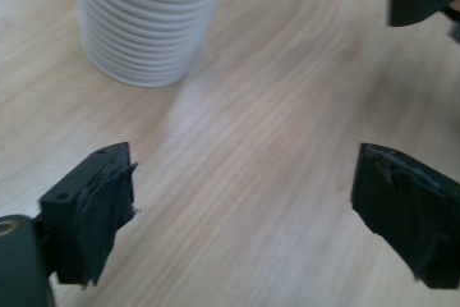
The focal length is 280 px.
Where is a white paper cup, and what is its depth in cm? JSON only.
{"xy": [142, 35], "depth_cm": 13.5}
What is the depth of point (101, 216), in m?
0.075
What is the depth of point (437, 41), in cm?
32.5
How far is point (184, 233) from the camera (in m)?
0.148
